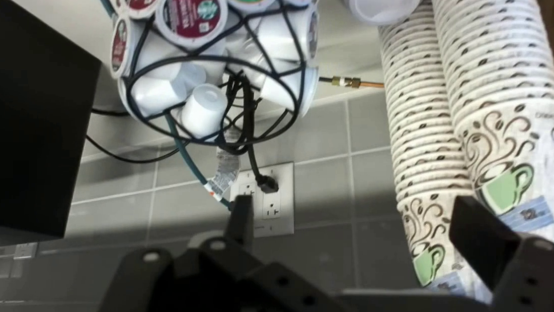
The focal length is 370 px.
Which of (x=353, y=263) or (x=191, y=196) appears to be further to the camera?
(x=191, y=196)

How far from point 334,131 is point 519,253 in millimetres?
494

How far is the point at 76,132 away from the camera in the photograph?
0.600m

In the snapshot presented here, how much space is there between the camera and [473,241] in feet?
0.458

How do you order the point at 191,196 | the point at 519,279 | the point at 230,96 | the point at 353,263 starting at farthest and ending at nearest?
1. the point at 191,196
2. the point at 230,96
3. the point at 353,263
4. the point at 519,279

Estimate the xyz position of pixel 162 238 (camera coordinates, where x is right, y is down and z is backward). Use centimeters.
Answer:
(-21.1, 15.1, -67.9)

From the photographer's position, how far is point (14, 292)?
0.801 metres

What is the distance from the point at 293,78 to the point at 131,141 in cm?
60.1

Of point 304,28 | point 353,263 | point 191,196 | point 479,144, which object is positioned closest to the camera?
point 304,28

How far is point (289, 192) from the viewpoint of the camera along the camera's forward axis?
59.0cm

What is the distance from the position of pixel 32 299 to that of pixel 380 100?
2.617 feet

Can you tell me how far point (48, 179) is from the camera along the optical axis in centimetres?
55.4

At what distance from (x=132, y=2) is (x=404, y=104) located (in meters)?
0.279

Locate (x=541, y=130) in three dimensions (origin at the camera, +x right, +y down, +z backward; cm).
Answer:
(20.4, -1.9, -28.5)

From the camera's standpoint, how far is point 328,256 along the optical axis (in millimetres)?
530

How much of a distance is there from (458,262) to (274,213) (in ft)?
1.032

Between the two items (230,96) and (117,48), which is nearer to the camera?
(117,48)

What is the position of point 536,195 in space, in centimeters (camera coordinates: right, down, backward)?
(19.4, 3.0, -27.5)

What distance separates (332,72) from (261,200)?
24.3cm

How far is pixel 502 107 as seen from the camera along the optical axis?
12.00 inches

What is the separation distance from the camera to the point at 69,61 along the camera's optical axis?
23.30 inches

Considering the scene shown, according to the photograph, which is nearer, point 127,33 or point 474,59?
point 127,33

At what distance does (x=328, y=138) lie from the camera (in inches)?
23.53
